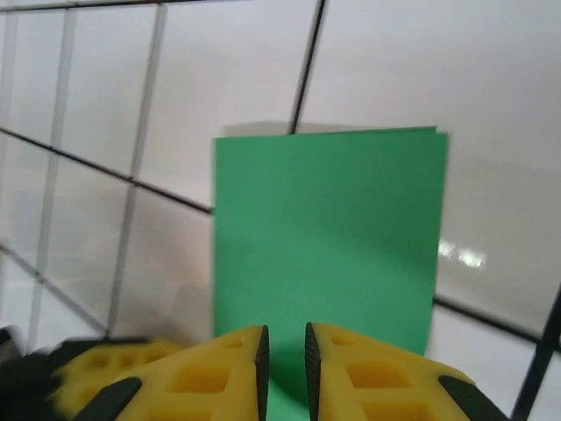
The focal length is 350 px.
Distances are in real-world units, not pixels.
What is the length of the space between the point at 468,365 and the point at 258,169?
0.105 m

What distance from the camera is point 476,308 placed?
107 millimetres

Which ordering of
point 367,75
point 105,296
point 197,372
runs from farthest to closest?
point 105,296 > point 367,75 > point 197,372

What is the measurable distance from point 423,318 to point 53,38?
0.993ft

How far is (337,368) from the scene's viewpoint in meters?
0.066

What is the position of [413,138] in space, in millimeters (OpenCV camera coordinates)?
(45, -26, 116)

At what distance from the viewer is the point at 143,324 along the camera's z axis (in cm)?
19.8

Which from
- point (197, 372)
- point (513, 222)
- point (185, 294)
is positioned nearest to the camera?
point (197, 372)

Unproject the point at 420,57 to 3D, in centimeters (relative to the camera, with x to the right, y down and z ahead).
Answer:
(4.7, -5.2, 11.4)

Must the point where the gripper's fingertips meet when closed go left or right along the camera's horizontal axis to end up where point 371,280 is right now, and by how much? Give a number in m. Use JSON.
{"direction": "right", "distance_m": 0.031}

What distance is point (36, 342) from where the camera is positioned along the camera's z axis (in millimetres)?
275

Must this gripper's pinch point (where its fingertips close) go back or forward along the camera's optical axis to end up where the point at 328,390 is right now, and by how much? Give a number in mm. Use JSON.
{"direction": "back", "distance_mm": 34}

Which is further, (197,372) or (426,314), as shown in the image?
(426,314)

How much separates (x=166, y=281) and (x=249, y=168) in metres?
0.081

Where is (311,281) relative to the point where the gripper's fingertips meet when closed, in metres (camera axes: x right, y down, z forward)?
(0.010, -0.007, 0.045)

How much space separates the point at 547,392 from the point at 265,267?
0.101 m

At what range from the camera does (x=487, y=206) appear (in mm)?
105

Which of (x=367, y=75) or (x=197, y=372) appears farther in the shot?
(x=367, y=75)

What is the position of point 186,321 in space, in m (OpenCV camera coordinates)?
(-0.049, 0.055, 0.179)

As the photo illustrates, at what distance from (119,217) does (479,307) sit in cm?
19.1

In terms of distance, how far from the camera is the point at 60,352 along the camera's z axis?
14.9cm

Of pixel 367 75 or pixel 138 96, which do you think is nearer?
pixel 367 75

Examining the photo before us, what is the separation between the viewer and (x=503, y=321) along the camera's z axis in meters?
0.103

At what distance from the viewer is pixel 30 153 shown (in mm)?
275

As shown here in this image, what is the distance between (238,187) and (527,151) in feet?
0.352

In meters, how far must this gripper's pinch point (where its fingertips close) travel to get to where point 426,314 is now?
0.051

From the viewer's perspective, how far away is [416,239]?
11.6cm
